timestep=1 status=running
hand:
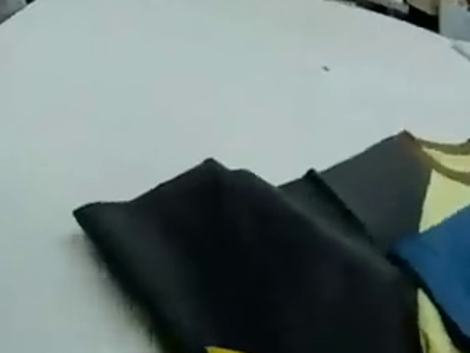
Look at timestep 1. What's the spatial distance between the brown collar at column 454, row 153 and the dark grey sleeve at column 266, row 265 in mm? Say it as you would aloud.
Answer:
Two hundred sixty-six millimetres.
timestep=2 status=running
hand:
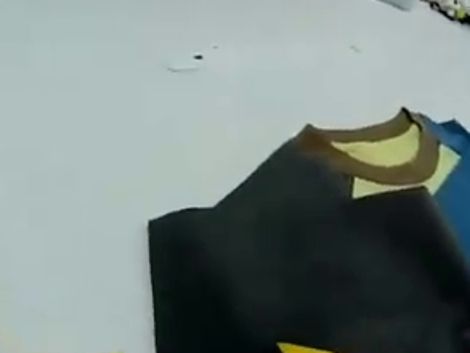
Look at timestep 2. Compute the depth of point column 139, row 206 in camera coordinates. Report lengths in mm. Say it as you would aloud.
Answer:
One hundred seventy-three millimetres.
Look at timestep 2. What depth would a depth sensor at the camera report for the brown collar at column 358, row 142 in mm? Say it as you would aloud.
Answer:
Two hundred thirty-seven millimetres.
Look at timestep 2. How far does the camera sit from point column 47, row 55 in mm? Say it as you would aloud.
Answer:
Three hundred six millimetres.
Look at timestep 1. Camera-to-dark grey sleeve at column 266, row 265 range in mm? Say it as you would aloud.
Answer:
One hundred fifty-nine millimetres.
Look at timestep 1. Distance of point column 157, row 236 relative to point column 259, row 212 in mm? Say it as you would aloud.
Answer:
Fifty-four millimetres.
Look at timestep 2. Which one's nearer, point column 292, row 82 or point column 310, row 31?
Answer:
Point column 292, row 82.
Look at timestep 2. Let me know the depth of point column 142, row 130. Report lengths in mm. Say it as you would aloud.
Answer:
Two hundred twenty-one millimetres.
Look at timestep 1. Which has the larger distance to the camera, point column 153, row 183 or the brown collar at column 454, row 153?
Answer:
The brown collar at column 454, row 153.
